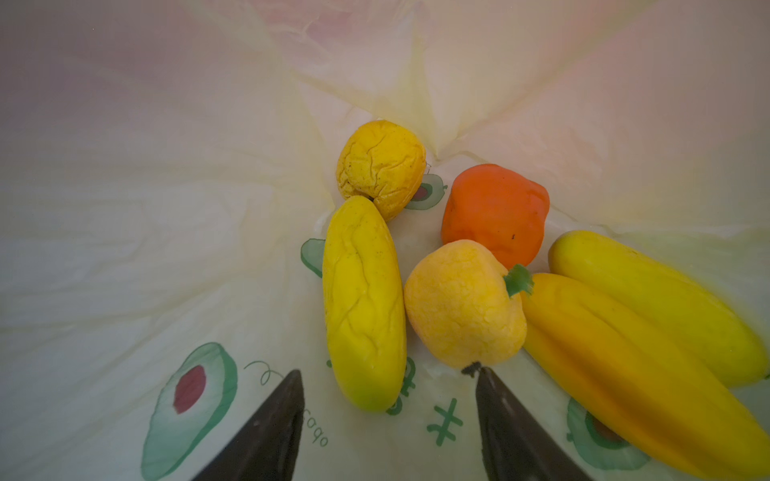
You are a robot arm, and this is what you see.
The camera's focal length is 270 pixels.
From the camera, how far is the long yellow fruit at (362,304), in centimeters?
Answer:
15.0
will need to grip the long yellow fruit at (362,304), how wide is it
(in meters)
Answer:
0.046
